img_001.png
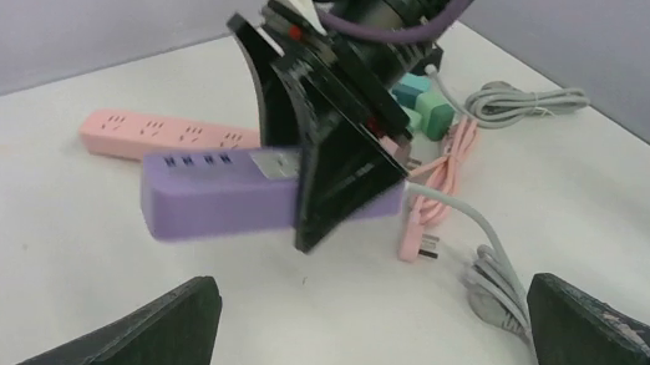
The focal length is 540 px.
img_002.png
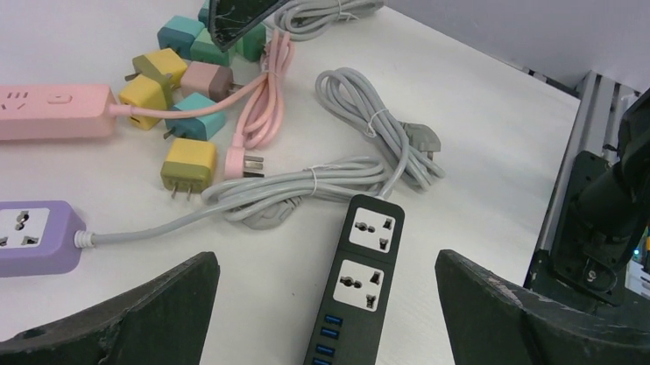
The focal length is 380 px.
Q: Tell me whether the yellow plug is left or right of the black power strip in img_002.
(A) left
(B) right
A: (A)
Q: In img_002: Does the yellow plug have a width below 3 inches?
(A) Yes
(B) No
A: (A)
